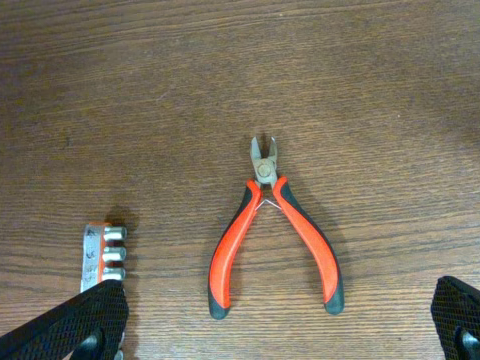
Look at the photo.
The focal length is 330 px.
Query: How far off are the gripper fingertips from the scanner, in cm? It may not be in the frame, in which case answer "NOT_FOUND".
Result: NOT_FOUND
Query: How much more must the gripper move forward for its fingers to be level with the small orange bit holder, in cm? It may not be in the frame, in which case answer "NOT_FOUND".
Result: about 8.3 centimeters
